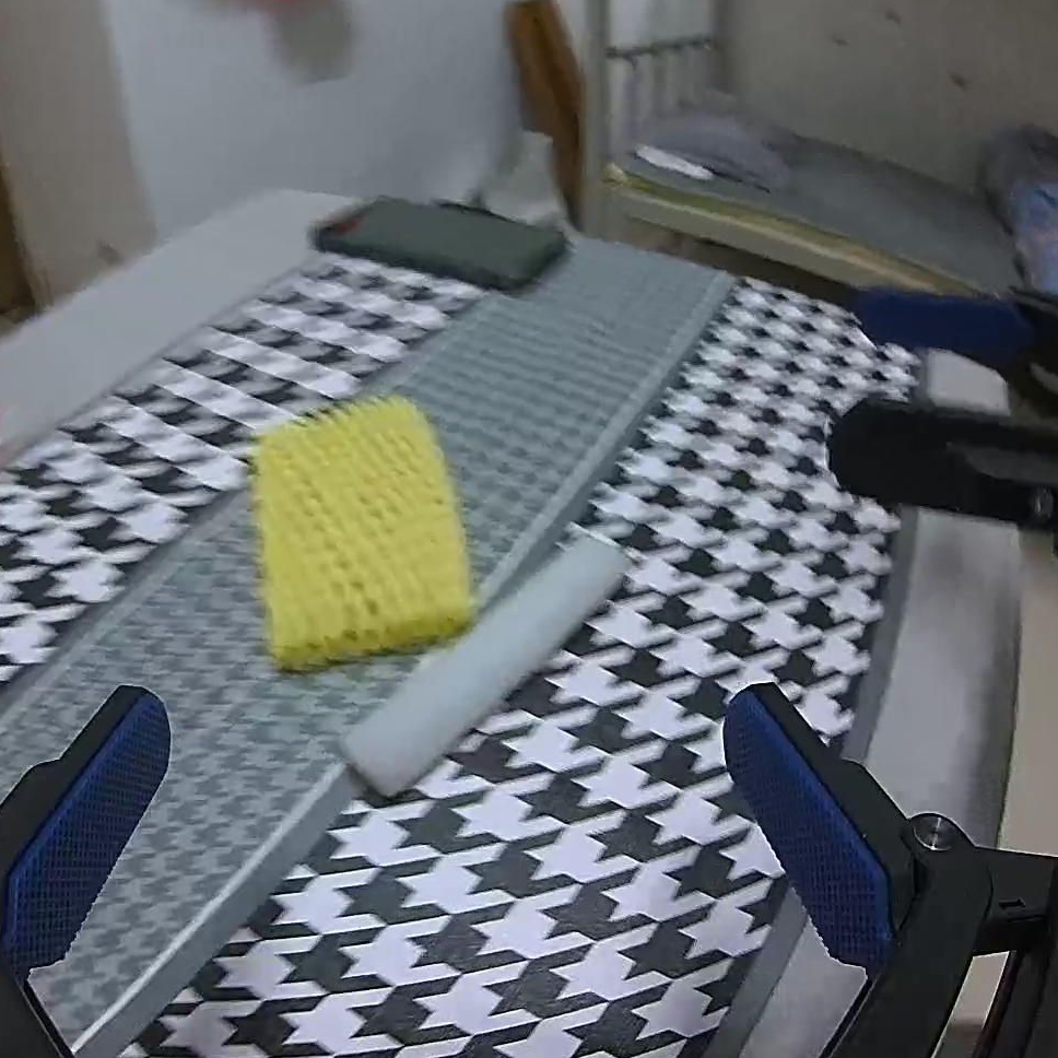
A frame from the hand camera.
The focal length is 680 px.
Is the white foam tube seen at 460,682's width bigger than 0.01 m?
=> Yes
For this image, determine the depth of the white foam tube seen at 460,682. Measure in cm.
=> Depth: 18.6 cm.
